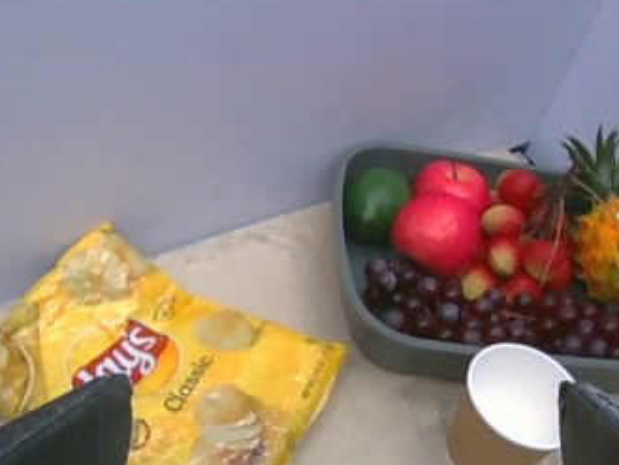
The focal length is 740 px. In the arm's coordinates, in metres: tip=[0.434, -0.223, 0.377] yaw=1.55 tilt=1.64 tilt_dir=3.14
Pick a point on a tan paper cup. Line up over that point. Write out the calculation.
Tan paper cup: at (503, 433)
Where the gripper would land: below the picture
Gap right in the picture ≈ 0.157 m
Gap up in the picture ≈ 0.190 m
Picture right, in the arm's axes = (cos(yaw), sin(yaw)) = (cos(1.55), sin(1.55)) = (0.021, 1.000)
Picture up, in the arm's axes = (-sin(yaw), cos(yaw)) = (-1.000, 0.021)
Move = gap right * picture right + gap up * picture up = 0.157 * (0.021, 1.000) + 0.190 * (-1.000, 0.021) = (-0.187, 0.161) m
Target = tip + move = (0.434, -0.223) + (-0.187, 0.161) = (0.247, -0.062) m
Distance to move = sqrt((-0.187)^2 + 0.161^2) = 0.247 m
Lined up before the move (within 0.02 m)? 0.247 >= 0.02, so no
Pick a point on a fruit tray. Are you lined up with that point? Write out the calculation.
Fruit tray: at (390, 349)
Where the gripper would land: below the picture
Gap right in the picture ≈ 0.091 m
Gap up in the picture ≈ 0.288 m
Picture right, in the arm's axes = (cos(yaw), sin(yaw)) = (cos(1.55), sin(1.55)) = (0.021, 1.000)
Picture up, in the arm's axes = (-sin(yaw), cos(yaw)) = (-1.000, 0.021)
Move = gap right * picture right + gap up * picture up = 0.091 * (0.021, 1.000) + 0.288 * (-1.000, 0.021) = (-0.286, 0.097) m
Target = tip + move = (0.434, -0.223) + (-0.286, 0.097) = (0.148, -0.126) m
Distance to move = sqrt((-0.286)^2 + 0.097^2) = 0.302 m
Lined up (within 0.02 m)? 0.302 >= 0.02, so no
